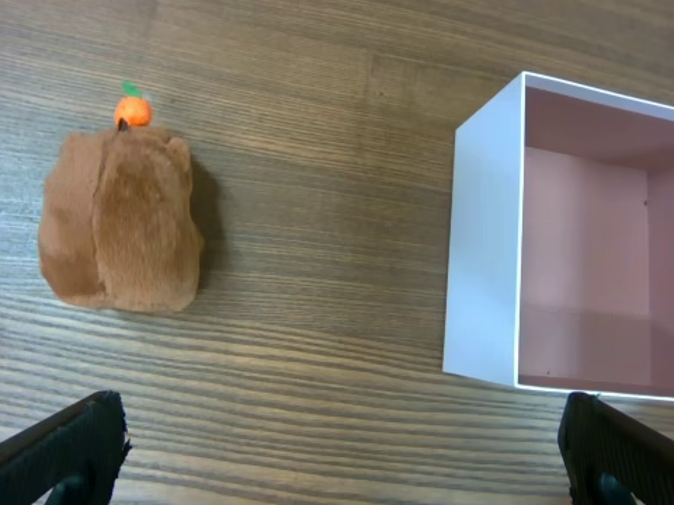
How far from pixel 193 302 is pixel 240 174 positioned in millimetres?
95

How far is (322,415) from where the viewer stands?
12.21 inches

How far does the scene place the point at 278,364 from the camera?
1.017ft

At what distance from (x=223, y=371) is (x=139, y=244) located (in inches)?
4.49

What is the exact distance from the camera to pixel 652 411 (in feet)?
1.193

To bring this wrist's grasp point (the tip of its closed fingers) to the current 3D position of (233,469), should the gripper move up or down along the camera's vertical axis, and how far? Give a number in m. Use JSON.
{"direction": "down", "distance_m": 0.106}

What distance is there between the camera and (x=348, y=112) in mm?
350

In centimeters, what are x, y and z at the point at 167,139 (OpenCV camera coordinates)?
(-10.0, -6.7, 26.9)

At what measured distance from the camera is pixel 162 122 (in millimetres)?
319

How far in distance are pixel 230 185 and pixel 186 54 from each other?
4.07 inches

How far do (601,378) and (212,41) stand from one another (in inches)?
15.67

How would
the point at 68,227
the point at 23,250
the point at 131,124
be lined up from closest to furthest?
the point at 68,227, the point at 131,124, the point at 23,250

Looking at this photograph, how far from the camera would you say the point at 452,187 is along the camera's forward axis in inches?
14.03

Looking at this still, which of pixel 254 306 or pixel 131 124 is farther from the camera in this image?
pixel 254 306

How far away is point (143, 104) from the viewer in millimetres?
271

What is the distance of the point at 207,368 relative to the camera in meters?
0.300

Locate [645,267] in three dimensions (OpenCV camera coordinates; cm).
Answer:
(26.5, 1.3, 38.4)

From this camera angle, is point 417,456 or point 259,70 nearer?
point 417,456

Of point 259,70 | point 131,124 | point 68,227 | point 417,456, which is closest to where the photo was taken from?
point 68,227

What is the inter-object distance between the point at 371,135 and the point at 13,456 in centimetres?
31.7

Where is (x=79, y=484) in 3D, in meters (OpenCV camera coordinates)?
(-0.047, 0.042, 0.083)

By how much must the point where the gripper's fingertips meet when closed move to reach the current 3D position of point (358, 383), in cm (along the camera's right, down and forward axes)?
(1.5, 5.8, 22.4)

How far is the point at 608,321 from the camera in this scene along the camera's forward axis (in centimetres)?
36.8

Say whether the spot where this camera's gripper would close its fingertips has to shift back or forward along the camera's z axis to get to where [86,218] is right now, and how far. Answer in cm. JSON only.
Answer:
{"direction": "forward", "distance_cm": 12.2}

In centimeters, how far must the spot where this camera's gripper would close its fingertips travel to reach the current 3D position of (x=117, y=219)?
17.2

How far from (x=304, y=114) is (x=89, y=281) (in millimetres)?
192

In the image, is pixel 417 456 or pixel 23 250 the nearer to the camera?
pixel 23 250
